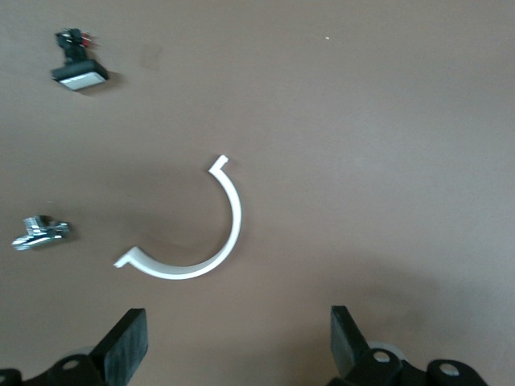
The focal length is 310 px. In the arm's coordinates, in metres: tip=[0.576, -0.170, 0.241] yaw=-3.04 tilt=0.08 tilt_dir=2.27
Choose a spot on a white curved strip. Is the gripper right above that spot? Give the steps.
White curved strip: pixel (137, 257)
Spot straight below the gripper: (243, 215)
Offset right in the picture ≈ -0.136 m
Offset up in the picture ≈ -0.048 m
Picture right, in the arm's axes = (cos(yaw), sin(yaw)) = (cos(-3.04), sin(-3.04)) = (-0.995, -0.101)
Picture up, in the arm's axes = (-sin(yaw), cos(yaw)) = (0.101, -0.995)
Move = offset right · picture right + offset up · picture up = -0.136 · (-0.995, -0.101) + (-0.048) · (0.101, -0.995) = (0.130, 0.061) m
New position = tip + move = (0.576, -0.170) + (0.130, 0.061) = (0.706, -0.109) m
Distance to move = √(0.130² + 0.061²) = 0.144 m
Lined up (within 0.02 m)? 0.144 ≥ 0.02, so no
